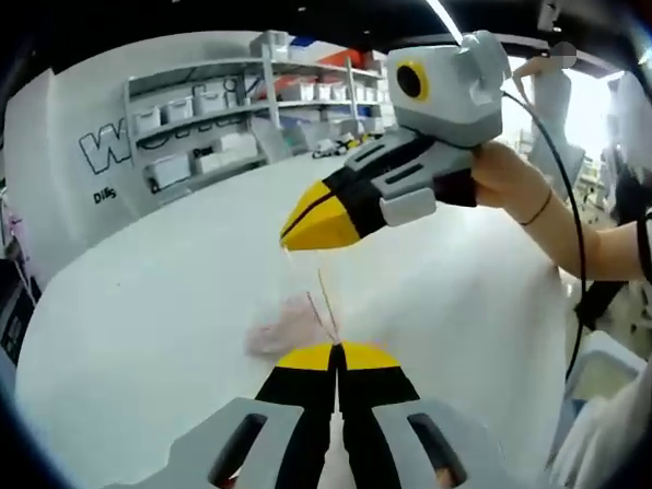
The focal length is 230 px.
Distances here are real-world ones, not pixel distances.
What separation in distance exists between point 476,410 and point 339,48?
4.96 meters

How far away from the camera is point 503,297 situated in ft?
0.65

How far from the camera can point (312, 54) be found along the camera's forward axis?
2.97 meters

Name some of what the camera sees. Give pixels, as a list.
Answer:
- white table (135, 318)
- clear resealable bag (310, 307)

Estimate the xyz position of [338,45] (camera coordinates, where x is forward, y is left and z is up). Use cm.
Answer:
(316.1, -18.6, 372.4)

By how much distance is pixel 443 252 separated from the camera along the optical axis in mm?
295

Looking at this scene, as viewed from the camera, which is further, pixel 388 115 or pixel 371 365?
pixel 388 115

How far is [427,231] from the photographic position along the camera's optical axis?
0.35 m

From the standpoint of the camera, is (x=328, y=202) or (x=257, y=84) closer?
(x=328, y=202)

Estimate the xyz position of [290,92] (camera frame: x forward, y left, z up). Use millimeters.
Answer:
(2567, 489, 1995)

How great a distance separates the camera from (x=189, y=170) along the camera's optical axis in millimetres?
2213

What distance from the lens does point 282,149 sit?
73.27 inches

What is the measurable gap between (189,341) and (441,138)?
30.5cm

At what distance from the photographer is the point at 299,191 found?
642 millimetres

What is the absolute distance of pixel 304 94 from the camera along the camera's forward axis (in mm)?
2540

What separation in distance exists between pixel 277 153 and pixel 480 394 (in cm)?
187.0

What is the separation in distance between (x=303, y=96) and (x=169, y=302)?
3.00m
